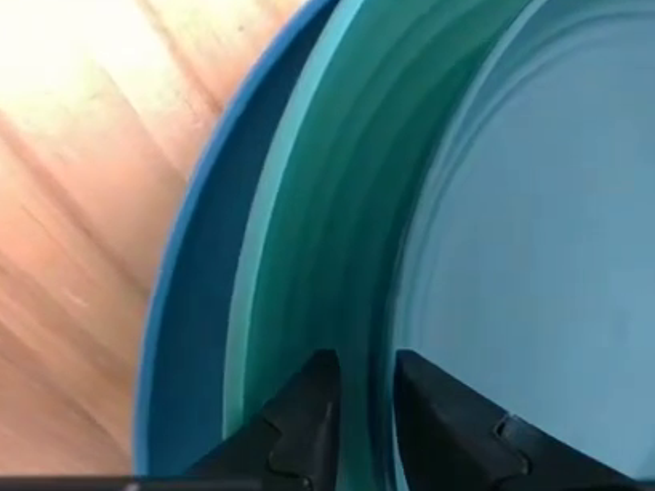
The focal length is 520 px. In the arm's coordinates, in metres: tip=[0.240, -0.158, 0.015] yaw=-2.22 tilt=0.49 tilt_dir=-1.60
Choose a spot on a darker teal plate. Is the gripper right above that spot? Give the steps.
Darker teal plate: pixel (335, 253)
Spot straight below the gripper: (354, 358)
Offset right in the picture ~ -0.005 m
Offset up in the picture ~ 0.024 m
Picture right, in the arm's axes = (cos(yaw), sin(yaw)) = (cos(-2.22), sin(-2.22)) = (-0.605, -0.797)
Picture up, in the arm's axes = (-sin(yaw), cos(yaw)) = (0.797, -0.605)
Move = offset right * picture right + offset up * picture up = -0.005 * (-0.605, -0.797) + 0.024 * (0.797, -0.605) = (0.022, -0.011) m
Goal = tip + move = (0.240, -0.158) + (0.022, -0.011) = (0.262, -0.169) m
Length of the move = sqrt(0.022**2 + (-0.011)**2) = 0.025 m
Lined up (within 0.02 m)? 0.025 >= 0.02, so no
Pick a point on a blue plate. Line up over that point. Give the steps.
Blue plate: pixel (186, 327)
Spot straight below the gripper: (354, 358)
Offset right in the picture ~ -0.037 m
Offset up in the picture ~ 0.009 m
Picture right, in the arm's axes = (cos(yaw), sin(yaw)) = (cos(-2.22), sin(-2.22)) = (-0.605, -0.797)
Picture up, in the arm's axes = (-sin(yaw), cos(yaw)) = (0.797, -0.605)
Move = offset right * picture right + offset up * picture up = -0.037 * (-0.605, -0.797) + 0.009 * (0.797, -0.605) = (0.030, 0.024) m
Goal = tip + move = (0.240, -0.158) + (0.030, 0.024) = (0.270, -0.134) m
Length of the move = sqrt(0.030**2 + 0.024**2) = 0.038 m
Lined up before the move (within 0.02 m)? 0.038 >= 0.02, so no
